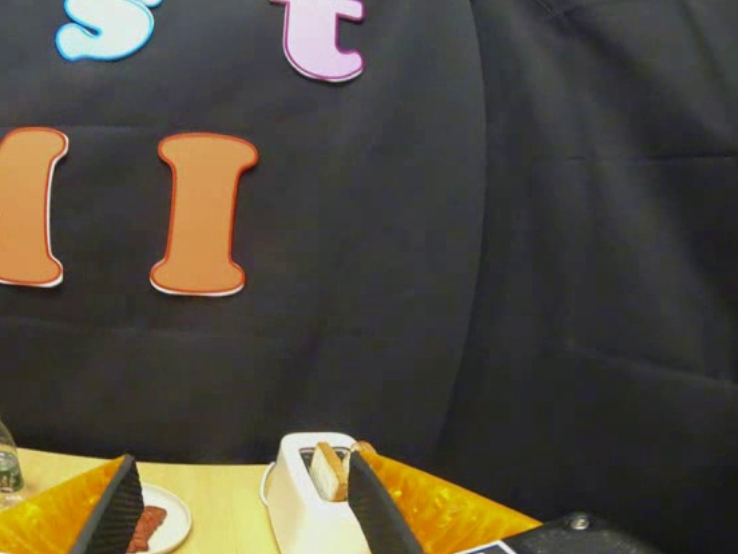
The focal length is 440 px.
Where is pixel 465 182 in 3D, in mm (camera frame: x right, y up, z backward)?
(204, 208, -836)

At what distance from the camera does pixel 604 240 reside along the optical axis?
64.1 cm

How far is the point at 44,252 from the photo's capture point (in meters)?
0.543

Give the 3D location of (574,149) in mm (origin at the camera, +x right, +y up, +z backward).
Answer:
(390, 248, -687)

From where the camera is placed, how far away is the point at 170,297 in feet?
2.121

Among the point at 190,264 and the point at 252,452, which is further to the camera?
the point at 252,452

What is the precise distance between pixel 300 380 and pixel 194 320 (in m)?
0.236

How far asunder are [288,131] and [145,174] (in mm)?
255

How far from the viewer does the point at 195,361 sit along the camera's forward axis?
2.235 ft

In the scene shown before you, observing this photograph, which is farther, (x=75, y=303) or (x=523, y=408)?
(x=523, y=408)

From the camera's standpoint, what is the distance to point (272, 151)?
679 millimetres

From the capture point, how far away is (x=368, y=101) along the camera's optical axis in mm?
738

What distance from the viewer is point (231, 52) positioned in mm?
623

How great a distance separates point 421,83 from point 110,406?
36.04 inches

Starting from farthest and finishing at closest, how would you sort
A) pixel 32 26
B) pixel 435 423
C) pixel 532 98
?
pixel 435 423, pixel 532 98, pixel 32 26

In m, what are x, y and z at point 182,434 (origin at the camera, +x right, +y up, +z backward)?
(-0.327, -0.338, -0.693)

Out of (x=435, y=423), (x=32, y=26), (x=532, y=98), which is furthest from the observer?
(x=435, y=423)

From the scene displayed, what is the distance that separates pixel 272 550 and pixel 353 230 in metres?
0.601

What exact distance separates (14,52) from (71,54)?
0.387ft

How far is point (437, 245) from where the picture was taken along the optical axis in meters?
0.826

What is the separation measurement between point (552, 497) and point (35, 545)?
2.599 feet

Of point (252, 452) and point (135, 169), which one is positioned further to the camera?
point (252, 452)

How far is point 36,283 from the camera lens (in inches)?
21.50
